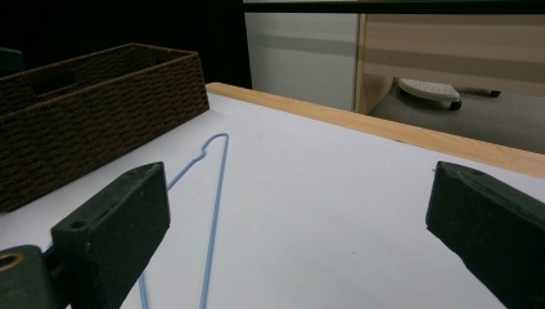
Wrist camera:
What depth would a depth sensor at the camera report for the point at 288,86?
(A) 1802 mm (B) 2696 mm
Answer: A
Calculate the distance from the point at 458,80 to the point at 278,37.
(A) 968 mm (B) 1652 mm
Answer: A
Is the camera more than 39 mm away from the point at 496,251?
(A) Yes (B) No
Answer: A
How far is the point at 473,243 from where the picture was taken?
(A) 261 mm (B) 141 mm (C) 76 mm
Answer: C
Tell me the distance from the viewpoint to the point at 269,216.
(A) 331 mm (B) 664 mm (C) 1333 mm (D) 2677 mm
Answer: A
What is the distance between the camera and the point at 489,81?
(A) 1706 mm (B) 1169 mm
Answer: B
